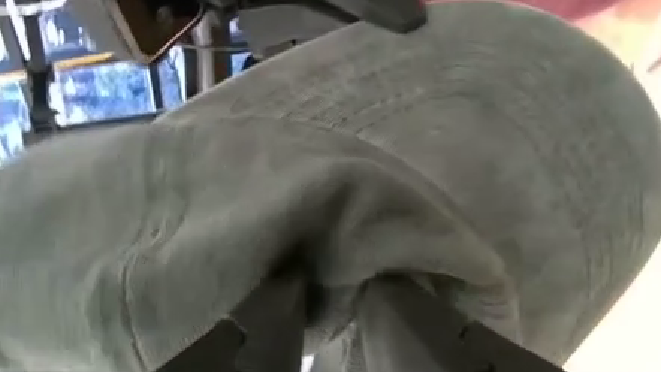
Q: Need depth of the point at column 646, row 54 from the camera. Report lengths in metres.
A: 0.359 m.
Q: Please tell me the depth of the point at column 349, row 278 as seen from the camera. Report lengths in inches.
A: 4.1 in.
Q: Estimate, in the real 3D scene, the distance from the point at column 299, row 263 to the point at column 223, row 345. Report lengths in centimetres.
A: 3.7 cm.
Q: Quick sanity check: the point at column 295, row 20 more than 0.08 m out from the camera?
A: Yes.
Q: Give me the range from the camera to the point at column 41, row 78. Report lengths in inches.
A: 43.9 in.
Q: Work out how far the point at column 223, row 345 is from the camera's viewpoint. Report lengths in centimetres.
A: 6.4 cm.
